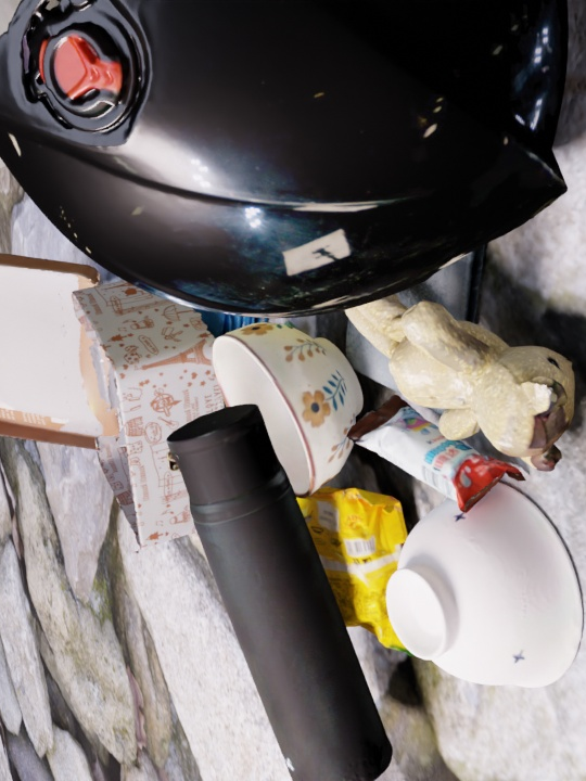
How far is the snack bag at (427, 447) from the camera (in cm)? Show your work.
Opposite edges: (349, 430), (524, 479)
Actual span ≈ 10.0 cm
Span in the image = √((524 − 349)² + (479 − 430)²) = 182 px
Focal length ≈ 1000 px
Distance = focal length × actual span / span in the image = 1000 × 10.0 / 182 = 54.9 cm
